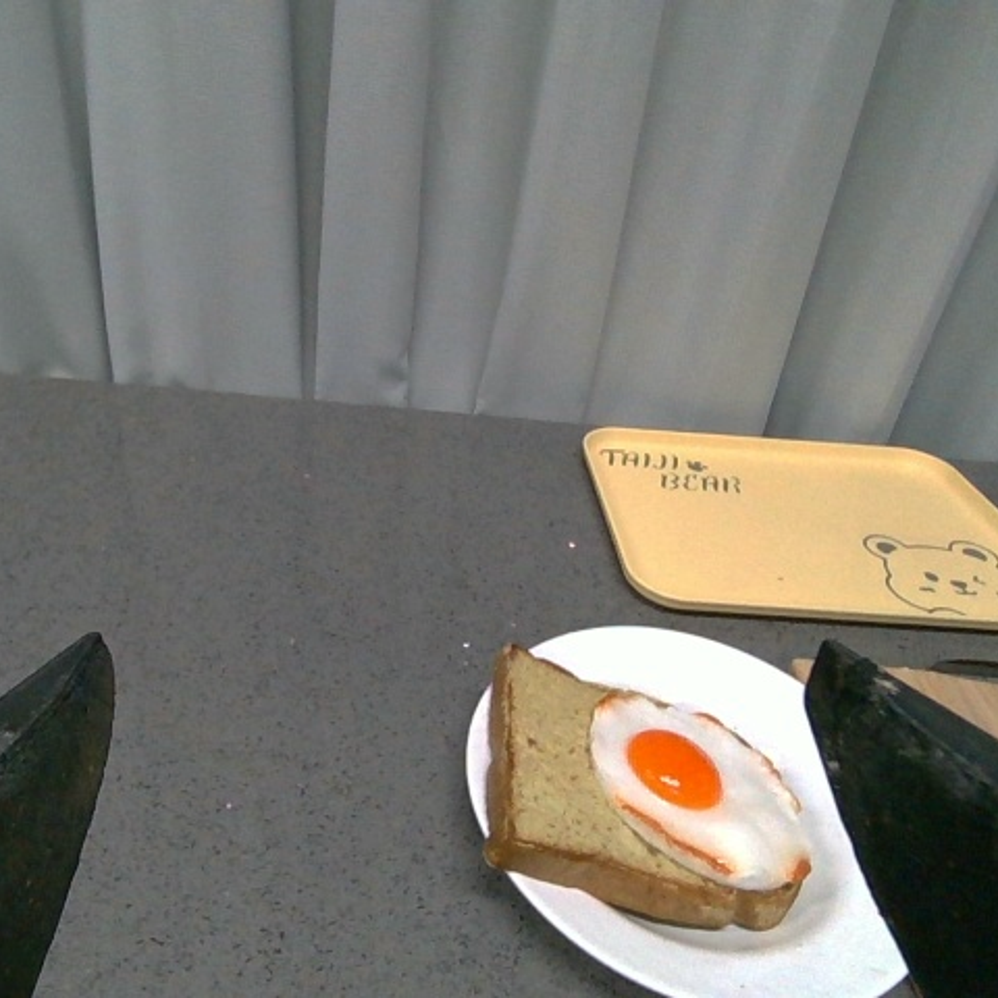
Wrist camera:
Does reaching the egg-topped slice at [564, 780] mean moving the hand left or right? Right.
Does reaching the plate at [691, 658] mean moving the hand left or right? Right.
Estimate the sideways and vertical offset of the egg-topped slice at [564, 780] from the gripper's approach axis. Right 0.071 meters, down 0.214 meters.
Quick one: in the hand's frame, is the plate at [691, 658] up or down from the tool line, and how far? Down 0.232 meters.
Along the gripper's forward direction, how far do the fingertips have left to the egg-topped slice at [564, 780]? About 0.173 meters.
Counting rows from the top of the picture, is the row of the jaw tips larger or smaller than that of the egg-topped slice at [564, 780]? Smaller.
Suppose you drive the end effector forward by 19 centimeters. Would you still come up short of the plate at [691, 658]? Yes.
